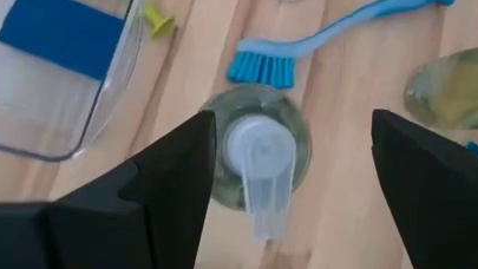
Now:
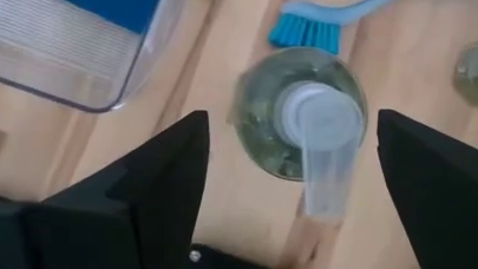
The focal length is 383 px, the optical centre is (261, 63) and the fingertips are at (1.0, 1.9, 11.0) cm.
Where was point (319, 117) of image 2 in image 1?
[260, 149]
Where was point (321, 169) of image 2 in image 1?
[265, 194]
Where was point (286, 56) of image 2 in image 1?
[236, 92]
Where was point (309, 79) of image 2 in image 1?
[256, 112]
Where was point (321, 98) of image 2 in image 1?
[261, 129]
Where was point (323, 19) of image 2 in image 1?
[278, 54]
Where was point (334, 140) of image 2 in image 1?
[273, 170]
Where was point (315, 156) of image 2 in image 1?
[255, 185]
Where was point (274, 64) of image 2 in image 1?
[227, 101]
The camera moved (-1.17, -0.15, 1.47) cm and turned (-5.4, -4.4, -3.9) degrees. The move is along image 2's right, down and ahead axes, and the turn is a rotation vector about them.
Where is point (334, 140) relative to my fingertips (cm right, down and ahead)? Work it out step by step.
In image 1: (273, 170)
Lens distortion: small
With the camera's turn undone = (273, 170) rotated by (5.4, 4.4, 3.9) degrees = (296, 134)
Disparity in x = 296 - 334 = -38 px
Pixels from centre = 296 - 261 = 35 px
Depth = (focal length · move right - pixels from centre · move ahead) / disparity = (383 · (-1.17) - 35 · 1.47) / (-38) = (-448.11 - 51.45) / (-38) = -499.56 / (-38) = 13.1 cm
Right of the camera = (x - centre x) · depth / focal length = (334 - 261) · 13.1 / 383 = 2.5 cm
Down from the camera = (y - centre y) · depth / focal length = (140 - 63) · 13.1 / 383 = 2.6 cm
From the fingertips = (right, down, depth) - fingertips = (2.5, 2.6, 13.1) - (1.0, 1.9, 11.0) = (1.5, 0.7, 2.1) cm
Between the fingers? no
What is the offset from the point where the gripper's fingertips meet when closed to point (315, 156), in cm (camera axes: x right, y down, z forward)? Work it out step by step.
In image 1: (255, 185)
Lens distortion: small
With the camera's turn undone = (255, 185) rotated by (5.4, 4.4, 3.9) degrees = (277, 147)
Disparity in x = 277 - 315 = -38 px
Pixels from centre = 277 - 261 = 16 px
Depth = (focal length · move right - pixels from centre · move ahead) / disparity = (383 · (-1.17) - 16 · 1.47) / (-38) = (-448.11 - 23.52) / (-38) = -471.63 / (-38) = 12.4 cm
Right of the camera = (x - centre x) · depth / focal length = (315 - 261) · 12.4 / 383 = 1.7 cm
Down from the camera = (y - centre y) · depth / focal length = (156 - 63) · 12.4 / 383 = 3.0 cm
From the fingertips = (right, down, depth) - fingertips = (1.7, 3.0, 12.4) - (1.0, 1.9, 11.0) = (0.7, 1.1, 1.4) cm
Between the fingers? maybe
